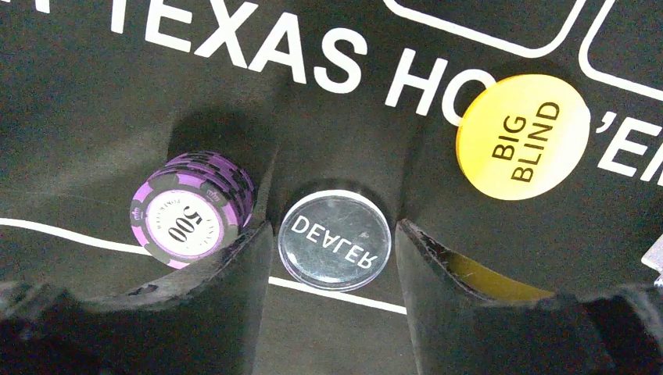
Distance to pixel 462,239 exceeds distance to pixel 207,273 by how much?
around 6.4 cm

Please compare pixel 137,139 and pixel 233,262 and say which is nearer to the camera.
pixel 233,262

distance from pixel 367,346 to pixel 185,214?
around 11.8 cm

Is it pixel 185,214 or pixel 367,346 that's farther from the camera?
pixel 367,346

